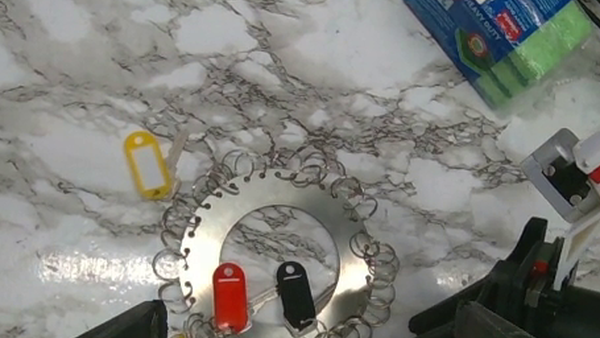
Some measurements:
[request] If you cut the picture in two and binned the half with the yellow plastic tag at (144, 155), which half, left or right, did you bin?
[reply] left
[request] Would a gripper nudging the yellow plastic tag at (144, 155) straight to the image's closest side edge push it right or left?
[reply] left
